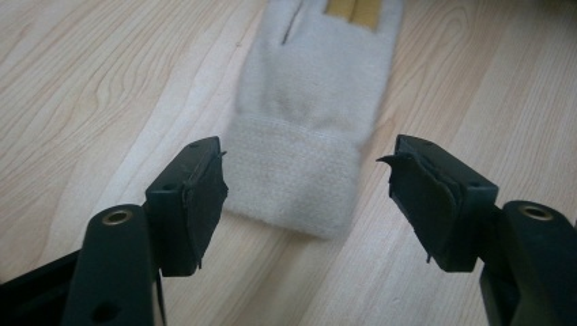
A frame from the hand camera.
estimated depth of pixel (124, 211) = 7.3 cm
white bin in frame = 0
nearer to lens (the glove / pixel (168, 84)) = The glove
